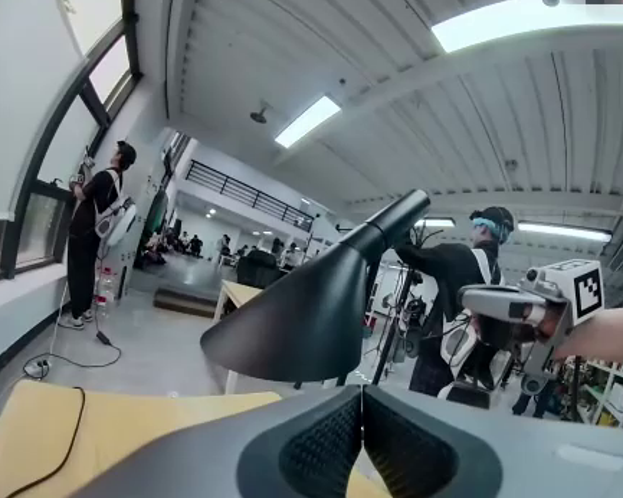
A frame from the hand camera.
(1) In terms of depth, which comes first from the camera: the spot at x=207, y=130 or the spot at x=274, y=118?
Solution: The spot at x=274, y=118 is nearer.
(2) Am I right that the spot at x=394, y=107 is closer to the camera than the spot at x=321, y=130, or not?
Solution: Yes
(3) What distance is the spot at x=325, y=167 from the camera at?
Solution: 12.2ft.
(4) Give me the depth of the spot at x=236, y=366.
Solution: Its depth is about 0.4ft.
